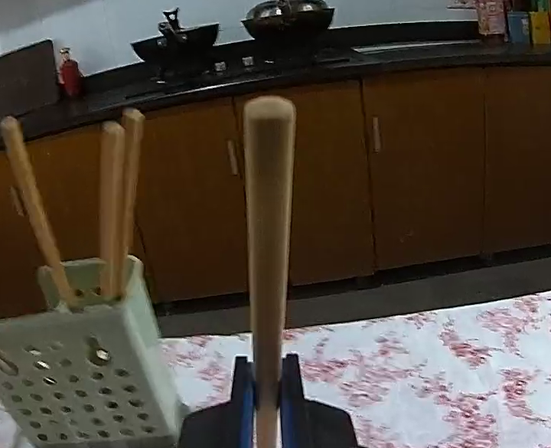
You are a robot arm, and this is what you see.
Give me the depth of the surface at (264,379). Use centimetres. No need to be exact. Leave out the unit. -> 11
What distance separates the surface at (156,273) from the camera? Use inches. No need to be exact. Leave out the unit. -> 61
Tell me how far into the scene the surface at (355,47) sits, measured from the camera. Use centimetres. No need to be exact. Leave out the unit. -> 176
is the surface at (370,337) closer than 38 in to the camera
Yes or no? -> yes
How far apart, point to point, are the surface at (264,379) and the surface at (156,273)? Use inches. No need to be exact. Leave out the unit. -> 59
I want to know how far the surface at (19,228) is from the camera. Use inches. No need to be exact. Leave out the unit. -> 57
